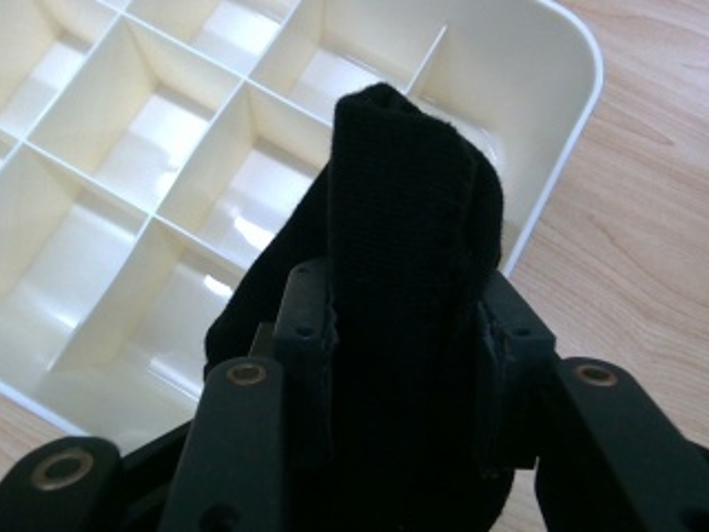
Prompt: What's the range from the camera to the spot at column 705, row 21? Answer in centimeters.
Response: 25.9

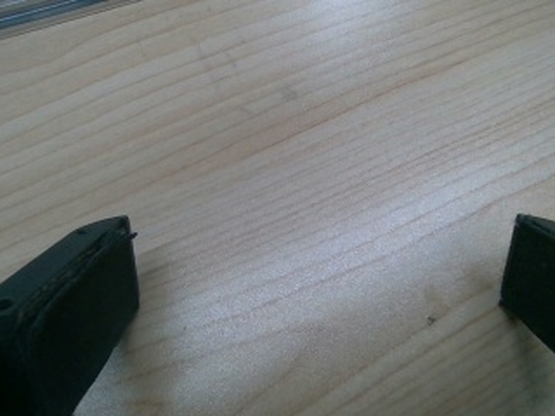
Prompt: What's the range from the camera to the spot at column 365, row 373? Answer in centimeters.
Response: 8.8

